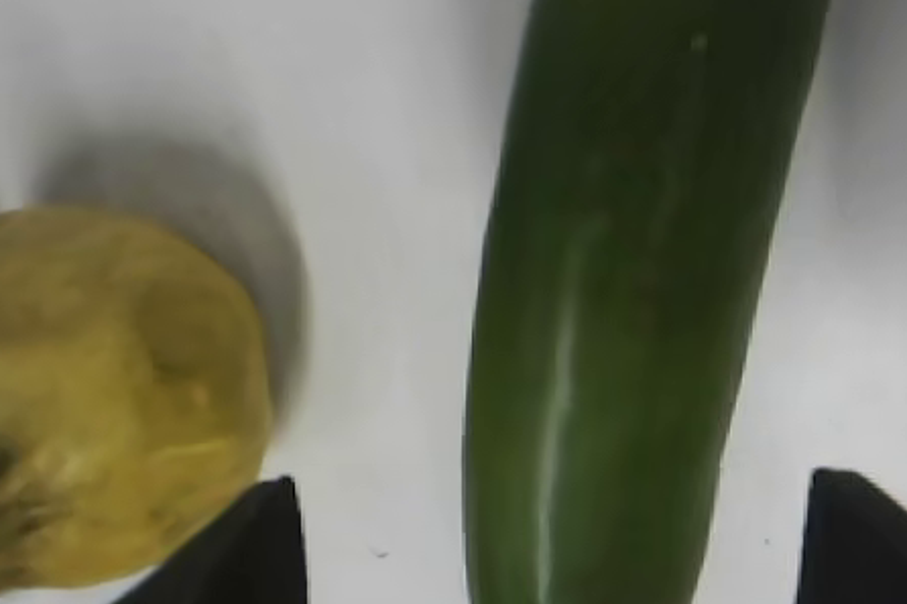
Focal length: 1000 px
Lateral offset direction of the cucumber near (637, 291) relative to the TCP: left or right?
My answer: right.
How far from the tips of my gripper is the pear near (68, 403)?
Something like 9.6 cm.
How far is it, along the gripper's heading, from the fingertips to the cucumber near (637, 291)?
Estimated 4.0 cm.
